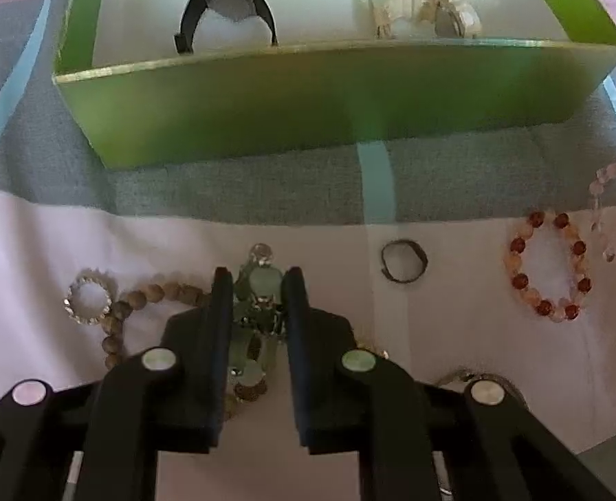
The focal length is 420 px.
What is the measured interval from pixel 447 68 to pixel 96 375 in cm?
19.2

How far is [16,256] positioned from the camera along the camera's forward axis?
6.50 inches

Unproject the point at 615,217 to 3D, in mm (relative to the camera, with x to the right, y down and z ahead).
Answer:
(192, -10, 212)

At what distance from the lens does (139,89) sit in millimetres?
132

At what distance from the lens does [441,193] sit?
0.663 feet

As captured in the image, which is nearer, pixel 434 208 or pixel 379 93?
pixel 379 93

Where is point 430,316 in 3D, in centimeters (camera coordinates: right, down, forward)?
(5.5, 3.1, 18.4)

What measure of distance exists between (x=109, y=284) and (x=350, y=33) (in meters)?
0.19

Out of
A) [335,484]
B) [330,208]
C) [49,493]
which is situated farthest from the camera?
[330,208]

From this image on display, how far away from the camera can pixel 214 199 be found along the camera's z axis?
0.616 ft

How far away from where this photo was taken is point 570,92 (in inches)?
7.55

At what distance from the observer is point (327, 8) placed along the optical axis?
0.755ft

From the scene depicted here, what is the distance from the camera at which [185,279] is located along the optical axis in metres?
0.18

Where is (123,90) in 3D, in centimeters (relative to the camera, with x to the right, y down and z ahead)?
(-6.4, -5.5, 13.0)

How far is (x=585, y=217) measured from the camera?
0.687 ft

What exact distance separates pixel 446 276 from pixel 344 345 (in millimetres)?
115

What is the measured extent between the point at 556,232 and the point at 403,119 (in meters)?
0.11

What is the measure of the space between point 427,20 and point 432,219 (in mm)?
121

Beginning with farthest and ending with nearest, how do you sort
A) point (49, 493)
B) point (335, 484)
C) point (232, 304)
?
point (335, 484) > point (232, 304) > point (49, 493)

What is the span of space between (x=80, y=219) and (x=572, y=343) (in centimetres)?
25.1

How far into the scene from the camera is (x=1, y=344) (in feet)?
0.51

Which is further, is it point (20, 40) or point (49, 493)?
point (20, 40)

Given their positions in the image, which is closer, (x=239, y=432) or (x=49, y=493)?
(x=49, y=493)
